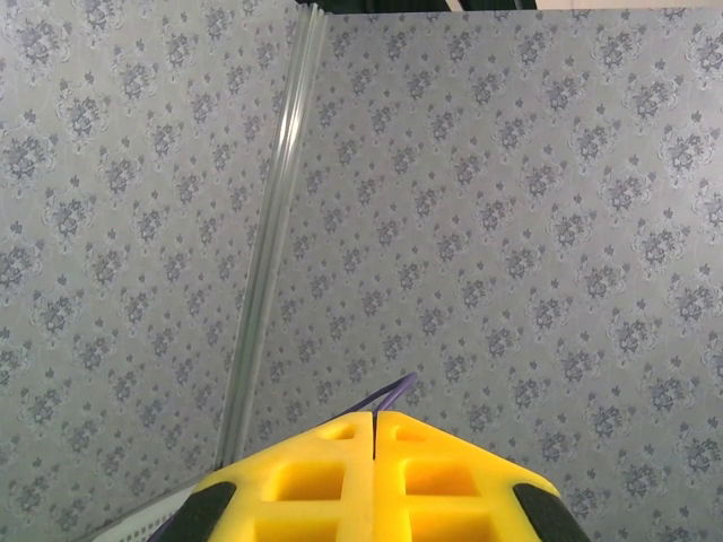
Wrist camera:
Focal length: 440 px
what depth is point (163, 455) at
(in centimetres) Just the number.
80.1

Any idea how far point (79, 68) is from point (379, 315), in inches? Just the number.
22.1

